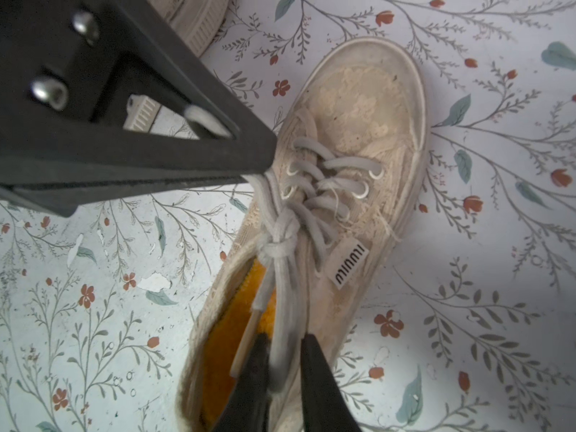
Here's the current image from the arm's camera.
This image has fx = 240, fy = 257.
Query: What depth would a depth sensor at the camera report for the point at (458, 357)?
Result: 0.150 m.
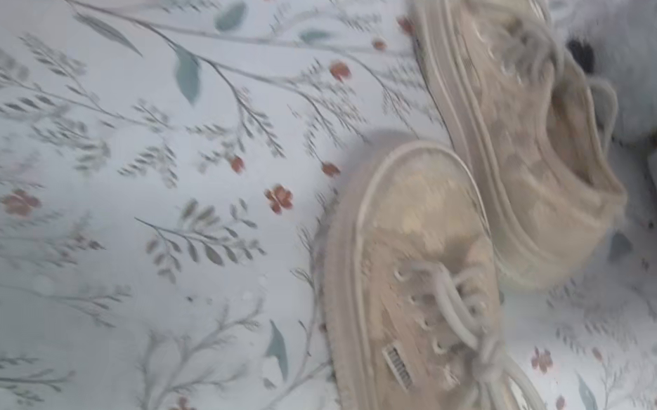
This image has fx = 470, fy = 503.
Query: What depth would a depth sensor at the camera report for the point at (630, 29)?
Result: 0.344 m.
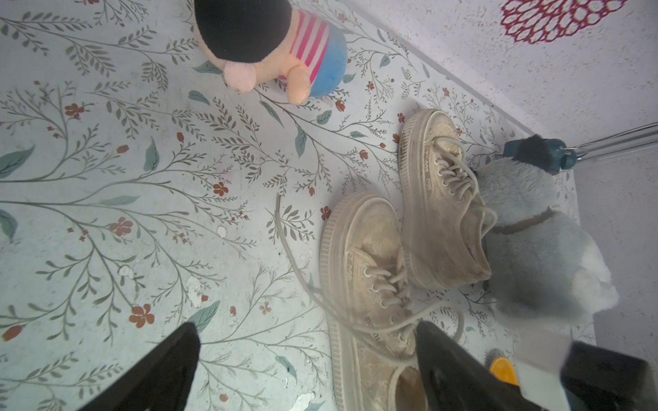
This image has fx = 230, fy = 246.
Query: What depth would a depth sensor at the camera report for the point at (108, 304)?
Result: 0.191 m.
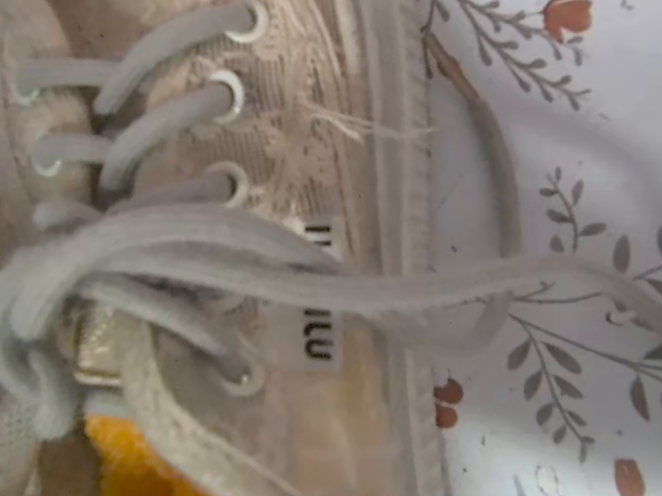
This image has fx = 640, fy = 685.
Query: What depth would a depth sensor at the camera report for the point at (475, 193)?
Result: 0.157 m.
